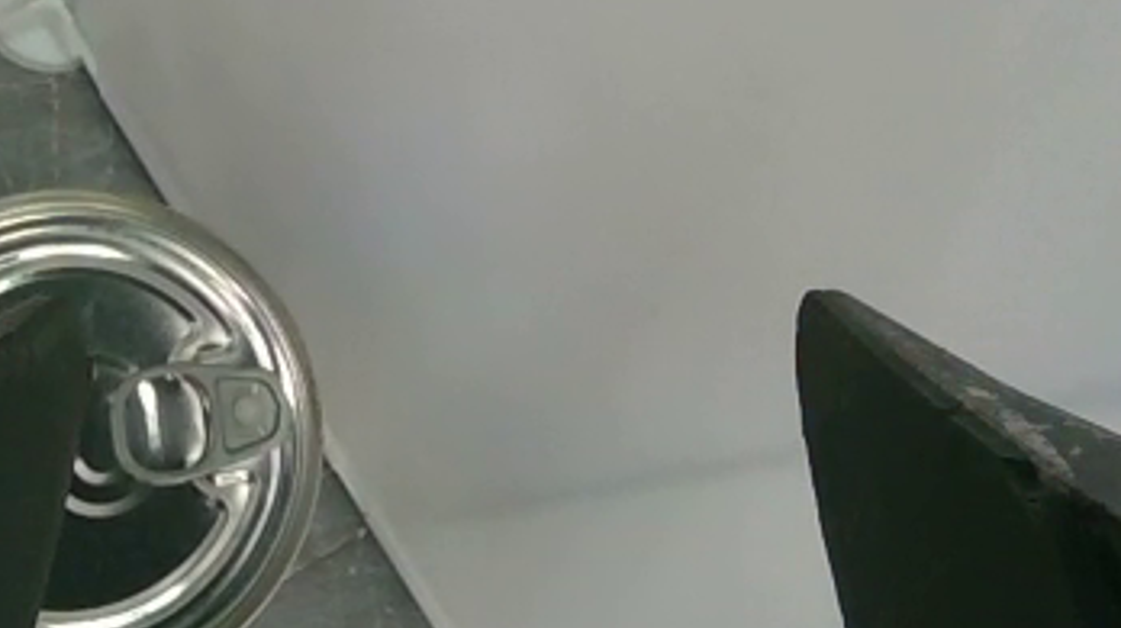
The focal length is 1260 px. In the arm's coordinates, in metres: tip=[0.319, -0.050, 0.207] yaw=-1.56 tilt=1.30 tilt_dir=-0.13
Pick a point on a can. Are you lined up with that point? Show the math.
Can: pixel (194, 478)
Going straight down, the gripper lands at: (213, 438)
Offset right in the image ~ -0.002 m
Offset up in the image ~ -0.007 m
Image right, in the arm's axes = (cos(yaw), sin(yaw)) = (cos(-1.56), sin(-1.56)) = (0.011, -1.000)
Image up, in the arm's axes = (-sin(yaw), cos(yaw)) = (1.000, 0.011)
Move = offset right * image right + offset up * image up = -0.002 * (0.011, -1.000) + (-0.007) * (1.000, 0.011) = (-0.007, 0.002) m
Target = tip + move = (0.319, -0.050) + (-0.007, 0.002) = (0.312, -0.048) m
Distance to move = sqrt((-0.007)**2 + 0.002**2) = 0.007 m
Lined up (within 0.02 m)? 0.007 < 0.02, so yes
